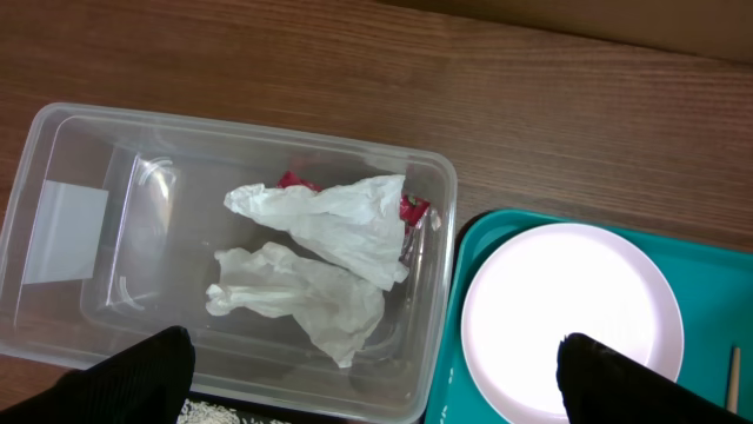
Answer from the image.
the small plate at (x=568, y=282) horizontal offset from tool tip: right: 6.8 inches
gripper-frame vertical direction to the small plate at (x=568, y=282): down
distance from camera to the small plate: 13.5 inches
